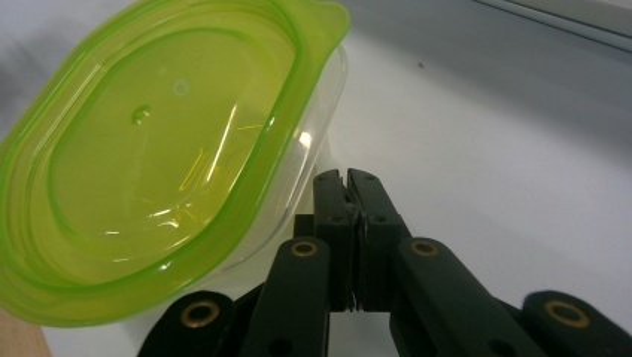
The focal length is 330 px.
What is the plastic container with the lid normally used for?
Storing food.
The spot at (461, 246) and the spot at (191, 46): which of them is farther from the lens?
spot at (191, 46)
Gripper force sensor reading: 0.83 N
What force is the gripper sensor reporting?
0.83 N
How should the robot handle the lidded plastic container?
Grip it gently and keep it level.
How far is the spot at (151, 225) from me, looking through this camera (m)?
0.149
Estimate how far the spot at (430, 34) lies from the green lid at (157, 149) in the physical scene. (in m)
0.147
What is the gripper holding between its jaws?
Nothing, the jaws look closed and empty.
